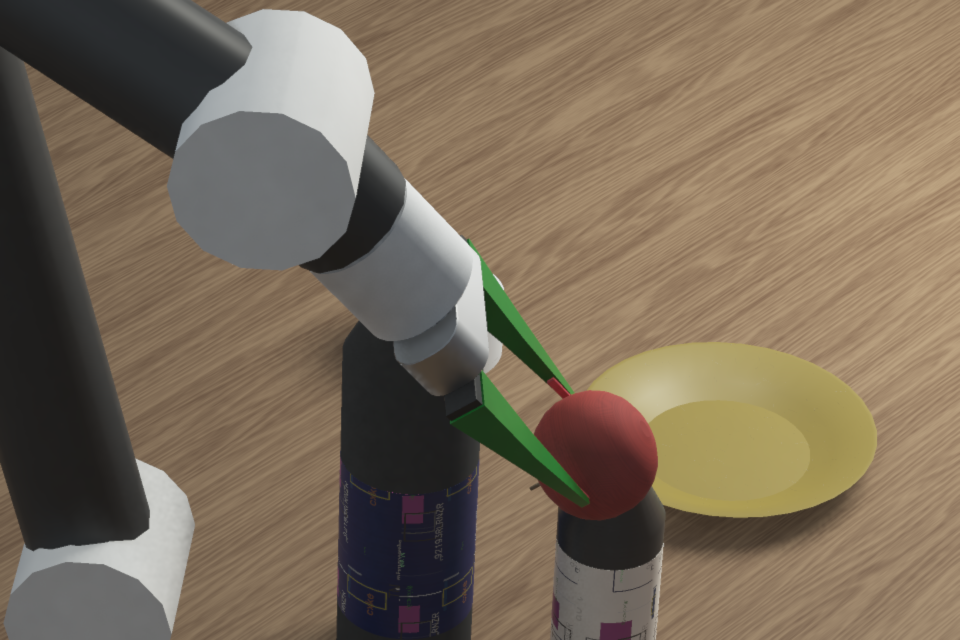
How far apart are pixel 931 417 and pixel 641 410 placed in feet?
0.684

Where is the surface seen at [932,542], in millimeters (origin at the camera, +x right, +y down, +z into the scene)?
(308, 152, 2673)

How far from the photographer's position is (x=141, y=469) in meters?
2.349

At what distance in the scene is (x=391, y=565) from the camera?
246.9 cm

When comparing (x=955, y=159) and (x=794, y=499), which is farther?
(x=955, y=159)

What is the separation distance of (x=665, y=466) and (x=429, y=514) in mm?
323

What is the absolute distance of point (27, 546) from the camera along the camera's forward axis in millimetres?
2309

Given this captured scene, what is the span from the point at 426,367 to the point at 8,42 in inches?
11.29

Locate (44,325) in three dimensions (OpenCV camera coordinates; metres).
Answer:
(-0.244, 0.003, 2.200)

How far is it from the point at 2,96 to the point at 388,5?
115.3cm

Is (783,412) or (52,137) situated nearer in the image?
(783,412)

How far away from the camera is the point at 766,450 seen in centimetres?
274.8

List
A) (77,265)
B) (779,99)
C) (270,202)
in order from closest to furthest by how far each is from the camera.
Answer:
(270,202) → (77,265) → (779,99)

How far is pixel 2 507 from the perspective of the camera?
2.667 metres

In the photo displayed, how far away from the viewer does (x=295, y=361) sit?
2.824 metres

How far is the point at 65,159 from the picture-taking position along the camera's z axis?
9.974 ft

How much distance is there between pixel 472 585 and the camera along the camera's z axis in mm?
2521

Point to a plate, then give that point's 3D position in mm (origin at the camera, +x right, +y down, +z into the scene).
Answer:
(745, 427), at (188, 76, 2770)
